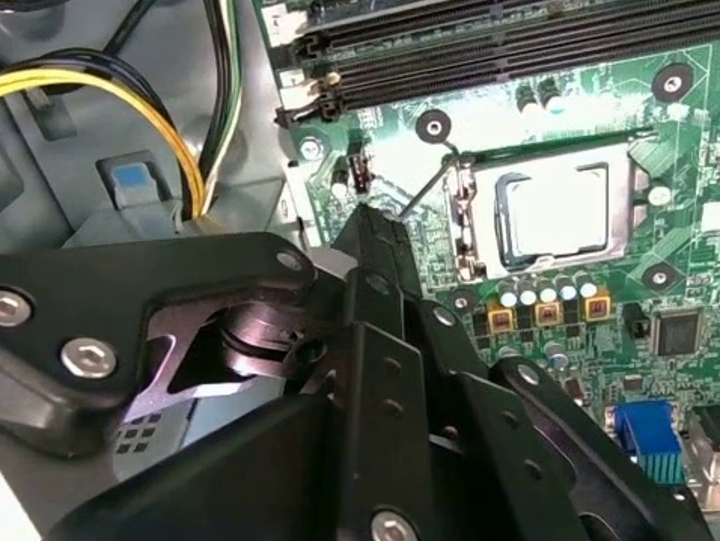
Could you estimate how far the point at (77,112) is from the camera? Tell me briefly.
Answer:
It's about 223 mm away.
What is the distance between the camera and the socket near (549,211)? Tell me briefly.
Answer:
The depth is 215 mm.
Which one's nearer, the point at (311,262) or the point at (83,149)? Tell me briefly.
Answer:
The point at (311,262) is nearer.
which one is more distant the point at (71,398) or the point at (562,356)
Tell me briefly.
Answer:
The point at (562,356) is further away.
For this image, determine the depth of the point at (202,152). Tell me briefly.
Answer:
The depth is 206 mm.
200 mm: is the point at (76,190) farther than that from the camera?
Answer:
Yes
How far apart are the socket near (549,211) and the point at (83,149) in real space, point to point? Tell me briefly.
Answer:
That's roughly 180 mm.
